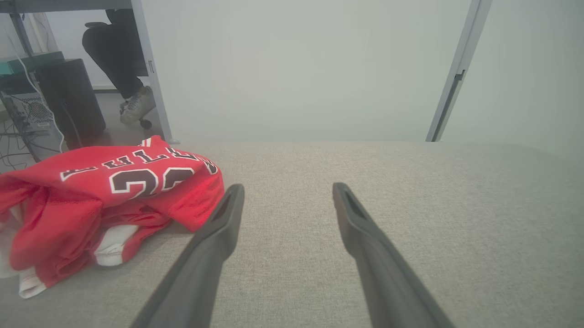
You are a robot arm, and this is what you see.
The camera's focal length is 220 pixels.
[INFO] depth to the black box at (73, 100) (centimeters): 123.2
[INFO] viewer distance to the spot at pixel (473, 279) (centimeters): 22.6
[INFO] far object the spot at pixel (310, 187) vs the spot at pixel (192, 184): spot at pixel (310, 187)
